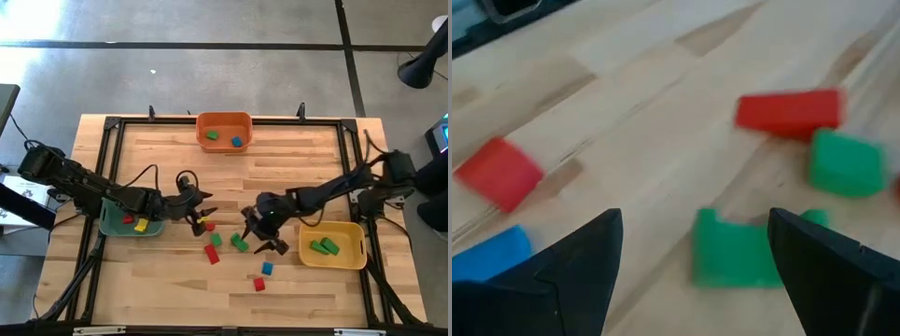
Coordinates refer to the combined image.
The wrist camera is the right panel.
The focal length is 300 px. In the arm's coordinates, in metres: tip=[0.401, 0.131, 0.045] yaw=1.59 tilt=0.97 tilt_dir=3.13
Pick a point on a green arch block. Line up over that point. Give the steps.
Green arch block: pixel (735, 252)
Spot straight below the gripper: (687, 267)
Error right in the image ≈ 0.022 m
Error up in the image ≈ 0.003 m
Image right, in the arm's axes = (cos(yaw), sin(yaw)) = (cos(1.59), sin(1.59)) = (-0.019, 1.000)
Image up, in the arm's axes = (-sin(yaw), cos(yaw)) = (-1.000, -0.019)
Move = error right · image right + error up · image up = 0.022 · (-0.019, 1.000) + 0.003 · (-1.000, -0.019) = (-0.003, 0.022) m
New position = tip + move = (0.401, 0.131) + (-0.003, 0.022) = (0.398, 0.153) m
Distance to move = √((-0.003)² + 0.022²) = 0.022 m
Lined up before moving (within 0.02 m)? 0.022 ≥ 0.02, so no
